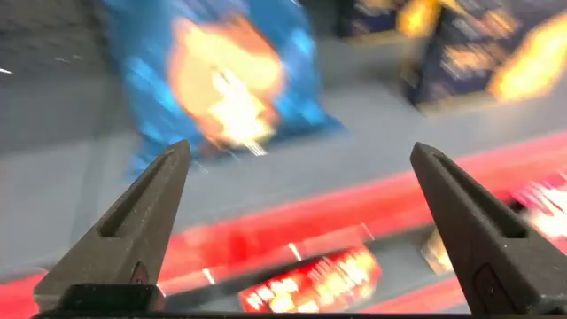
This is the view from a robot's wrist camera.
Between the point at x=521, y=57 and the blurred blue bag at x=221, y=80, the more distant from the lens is the point at x=521, y=57.
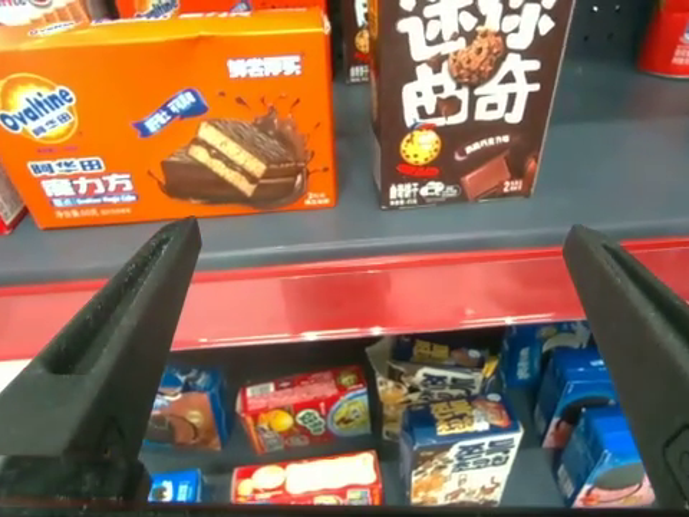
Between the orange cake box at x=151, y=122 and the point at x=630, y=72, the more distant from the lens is the point at x=630, y=72.
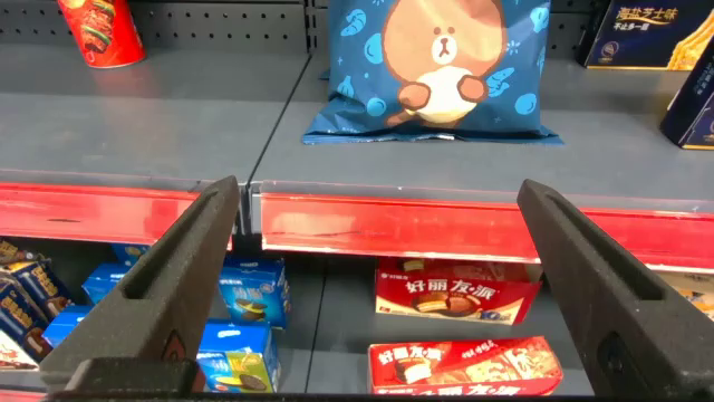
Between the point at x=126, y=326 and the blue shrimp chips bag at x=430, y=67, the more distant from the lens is the blue shrimp chips bag at x=430, y=67.
